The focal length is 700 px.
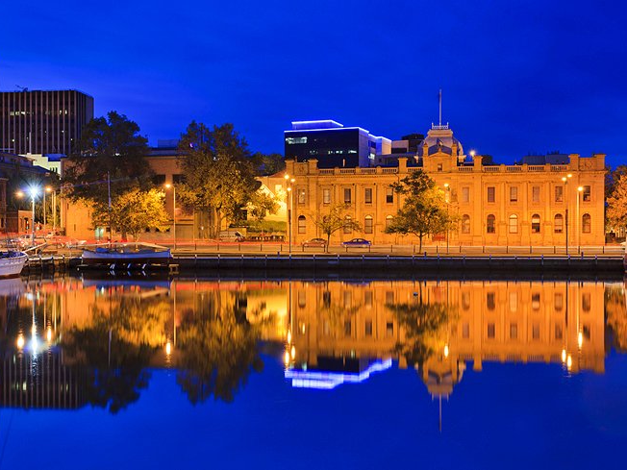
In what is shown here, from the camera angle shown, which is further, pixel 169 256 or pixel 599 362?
pixel 169 256

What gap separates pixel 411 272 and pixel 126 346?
128ft

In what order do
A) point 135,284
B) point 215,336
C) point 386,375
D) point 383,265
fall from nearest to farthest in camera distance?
point 386,375
point 215,336
point 135,284
point 383,265

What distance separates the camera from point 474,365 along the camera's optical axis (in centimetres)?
2527

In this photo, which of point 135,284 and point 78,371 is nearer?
point 78,371

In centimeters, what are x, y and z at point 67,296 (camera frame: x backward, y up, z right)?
(-4728, -411, -1641)

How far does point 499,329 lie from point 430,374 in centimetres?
1063

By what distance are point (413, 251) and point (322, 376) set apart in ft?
151

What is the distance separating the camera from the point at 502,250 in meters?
74.7

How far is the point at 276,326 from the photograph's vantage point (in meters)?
34.2

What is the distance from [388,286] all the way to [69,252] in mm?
38629

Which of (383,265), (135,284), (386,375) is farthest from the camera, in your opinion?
(383,265)

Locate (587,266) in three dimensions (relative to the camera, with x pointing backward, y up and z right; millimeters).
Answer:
(-63195, -2868, 24736)

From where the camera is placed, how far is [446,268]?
6456 cm

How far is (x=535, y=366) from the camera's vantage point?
992 inches

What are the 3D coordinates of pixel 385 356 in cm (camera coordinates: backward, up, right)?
(-2707, -467, 276)

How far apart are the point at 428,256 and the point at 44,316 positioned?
39829mm

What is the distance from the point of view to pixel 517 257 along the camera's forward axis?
2591 inches

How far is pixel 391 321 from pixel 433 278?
2564 cm

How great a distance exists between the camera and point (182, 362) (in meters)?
26.1

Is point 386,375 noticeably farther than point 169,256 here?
No

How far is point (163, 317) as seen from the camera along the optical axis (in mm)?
36978

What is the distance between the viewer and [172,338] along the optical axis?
30.9 meters
